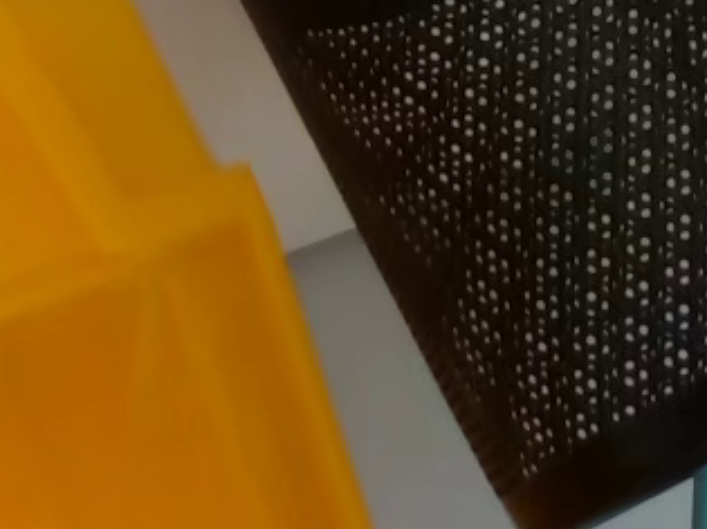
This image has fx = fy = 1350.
If I'm looking through this camera, how far away is the point at (553, 418)? Roughly is fine. Reply in plain English.
Its depth is about 16 centimetres.
distance camera the point at (660, 200)
Roughly is fine. Reply in plain English.
It's about 15 centimetres away.
Depth reading at the point at (41, 70)? Roughly is fine. Reply in plain English.
It's 14 centimetres away.
Let me know the depth of the point at (490, 196). Roughly is fine. Reply in plain English.
It's roughly 17 centimetres from the lens.
Is the gap between the camera and the point at (517, 144) smaller than 40 centimetres? Write 1 for yes and 0 for no.
1
Which one is less deep in the scene, the point at (443, 256) or the point at (301, 492)? Reply in plain English.
Closer: the point at (301, 492)
Based on this photo, what's the distance between the point at (490, 196) and the point at (41, 70)? Roughly is fine. Reply in plain English.
Around 6 centimetres, point to point.
